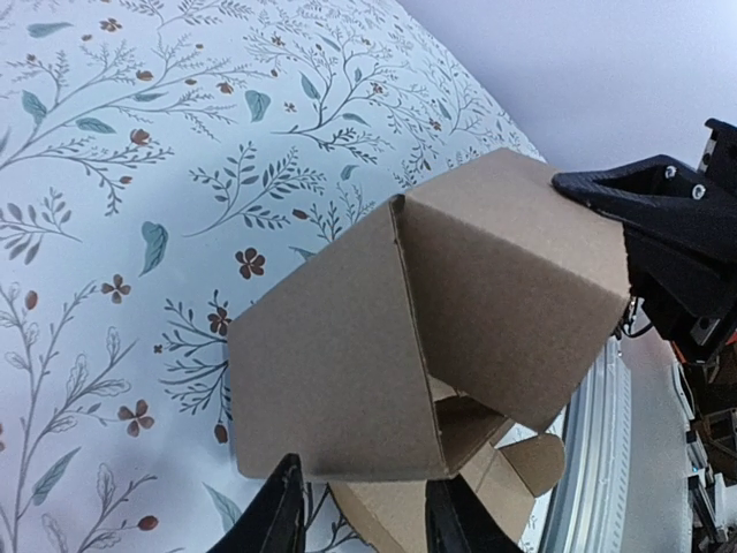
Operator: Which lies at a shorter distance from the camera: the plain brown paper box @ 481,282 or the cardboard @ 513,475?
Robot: the plain brown paper box
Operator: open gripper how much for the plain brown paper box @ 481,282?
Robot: about 6.4cm
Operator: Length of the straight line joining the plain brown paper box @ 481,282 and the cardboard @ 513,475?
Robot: about 22.8cm
